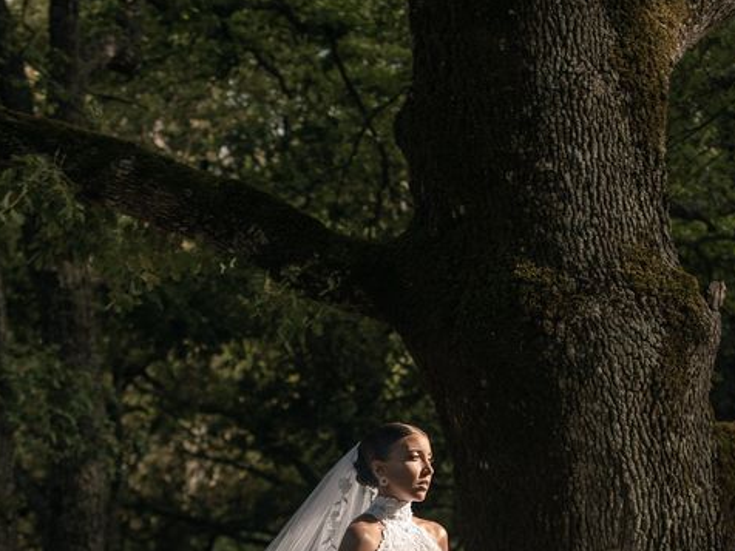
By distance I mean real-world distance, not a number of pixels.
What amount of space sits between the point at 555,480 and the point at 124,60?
1109cm

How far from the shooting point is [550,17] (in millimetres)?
6602

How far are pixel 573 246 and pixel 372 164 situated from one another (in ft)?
36.0

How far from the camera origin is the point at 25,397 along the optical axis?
563 inches

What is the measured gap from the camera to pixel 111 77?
1851 centimetres

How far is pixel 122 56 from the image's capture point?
16.4 metres

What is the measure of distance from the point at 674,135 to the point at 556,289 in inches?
268

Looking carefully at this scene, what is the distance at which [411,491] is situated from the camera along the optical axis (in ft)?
23.3

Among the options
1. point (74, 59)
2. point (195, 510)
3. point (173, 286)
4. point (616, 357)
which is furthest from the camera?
point (195, 510)

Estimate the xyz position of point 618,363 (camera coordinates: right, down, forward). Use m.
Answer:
(0.95, 0.33, 6.28)

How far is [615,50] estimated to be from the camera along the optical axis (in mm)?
6716

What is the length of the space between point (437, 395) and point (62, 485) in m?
9.69

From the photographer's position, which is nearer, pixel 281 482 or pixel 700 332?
pixel 700 332

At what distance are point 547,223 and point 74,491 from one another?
33.1ft

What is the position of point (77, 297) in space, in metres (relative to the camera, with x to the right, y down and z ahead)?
(-2.80, 0.21, 15.98)

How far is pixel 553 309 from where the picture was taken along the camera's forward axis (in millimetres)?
6270

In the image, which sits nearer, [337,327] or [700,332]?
[700,332]

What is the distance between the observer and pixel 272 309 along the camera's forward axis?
290 inches

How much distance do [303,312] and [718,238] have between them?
305 inches

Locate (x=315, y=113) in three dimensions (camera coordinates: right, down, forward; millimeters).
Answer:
(-563, -1763, 18011)

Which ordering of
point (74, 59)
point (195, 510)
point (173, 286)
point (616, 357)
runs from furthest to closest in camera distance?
1. point (195, 510)
2. point (173, 286)
3. point (74, 59)
4. point (616, 357)

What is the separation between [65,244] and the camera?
7471 mm

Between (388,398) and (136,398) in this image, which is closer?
(388,398)
